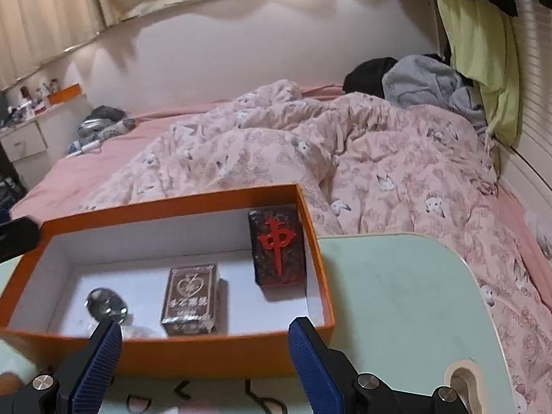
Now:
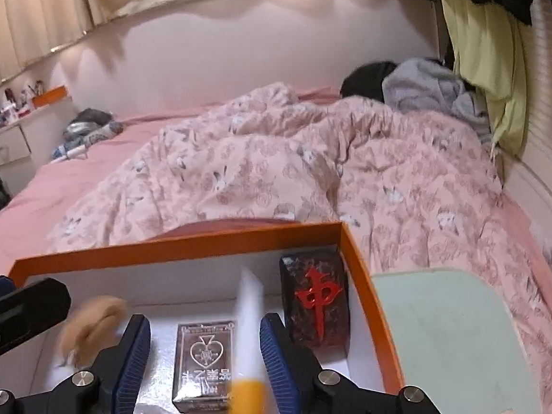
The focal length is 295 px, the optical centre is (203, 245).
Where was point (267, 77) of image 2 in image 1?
[273, 74]
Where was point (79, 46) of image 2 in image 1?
[92, 45]
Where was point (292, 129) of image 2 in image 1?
[293, 124]
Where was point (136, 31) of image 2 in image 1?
[147, 31]
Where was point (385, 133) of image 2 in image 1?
[382, 126]
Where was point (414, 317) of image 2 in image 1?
[372, 270]
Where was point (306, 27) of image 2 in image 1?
[308, 26]
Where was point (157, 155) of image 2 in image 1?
[167, 149]
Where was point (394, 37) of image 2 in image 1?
[395, 34]
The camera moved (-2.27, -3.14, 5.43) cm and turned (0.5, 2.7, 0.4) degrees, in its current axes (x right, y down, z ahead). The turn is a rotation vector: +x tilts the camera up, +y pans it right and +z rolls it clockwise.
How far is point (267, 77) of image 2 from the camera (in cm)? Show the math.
Match in image 1: (273, 74)
Lens distortion: too large to triangulate
Estimated depth ≈ 109.7 cm
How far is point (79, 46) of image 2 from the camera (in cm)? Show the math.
Match in image 1: (92, 45)
Lens distortion: too large to triangulate
Estimated depth ≈ 115.6 cm
